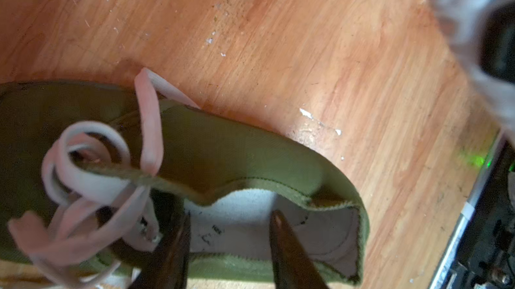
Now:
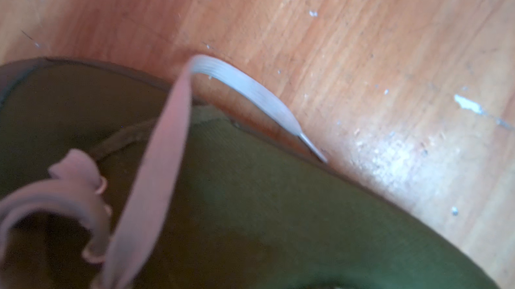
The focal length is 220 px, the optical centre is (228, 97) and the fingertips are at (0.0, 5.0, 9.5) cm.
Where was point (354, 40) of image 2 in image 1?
[248, 74]
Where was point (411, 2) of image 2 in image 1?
[278, 53]
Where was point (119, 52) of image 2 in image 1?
[65, 72]
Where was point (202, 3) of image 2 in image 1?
[143, 39]
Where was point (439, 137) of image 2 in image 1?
[292, 132]
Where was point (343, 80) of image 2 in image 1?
[241, 99]
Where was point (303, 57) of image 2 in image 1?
[217, 83]
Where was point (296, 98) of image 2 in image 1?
[212, 110]
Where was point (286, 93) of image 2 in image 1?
[206, 106]
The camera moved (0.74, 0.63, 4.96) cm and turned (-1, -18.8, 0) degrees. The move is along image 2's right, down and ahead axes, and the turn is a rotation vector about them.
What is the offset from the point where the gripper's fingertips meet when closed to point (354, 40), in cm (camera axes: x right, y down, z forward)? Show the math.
Same point in image 1: (248, 74)
Lens distortion: small
Corrected for the turn = (248, 74) rotated by (1, 18.8, 0) degrees = (326, 68)
Disparity in x = 326 − 354 = -28 px
Pixels from centre = 326 − 228 = 98 px
Depth = (focal length × move right − pixels from centre × move ahead) / disparity = (220 × 0.74 − 98 × 4.96) / (-28) = (162.8 − 486.08) / (-28) = -323.28 / (-28) = 11.5 cm
Right of the camera ≈ 6.6 cm
Down from the camera ≈ -2.8 cm
Offset = (right, down, depth) − fingertips = (6.6, -2.8, 11.5) − (0.0, 5.0, 9.5) = (6.6, -7.8, 2.0) cm
Would closing now pinch that exact spot? no
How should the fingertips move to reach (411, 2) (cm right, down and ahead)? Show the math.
Same point in image 1: (278, 53)
Lens distortion: small
Corrected for the turn = (278, 53) rotated by (1, 18.8, 0) degrees = (364, 42)
Disparity in x = 364 − 411 = -47 px
Pixels from centre = 364 − 228 = 136 px
Depth = (focal length × move right − pixels from centre × move ahead) / disparity = (220 × 0.74 − 136 × 4.96) / (-47) = (162.8 − 674.56) / (-47) = -511.76 / (-47) = 10.9 cm
Right of the camera ≈ 9.1 cm
Down from the camera ≈ -4.4 cm
Offset = (right, down, depth) − fingertips = (9.1, -4.4, 10.9) − (0.0, 5.0, 9.5) = (9.1, -9.4, 1.4) cm
Would closing now pinch that exact spot? no
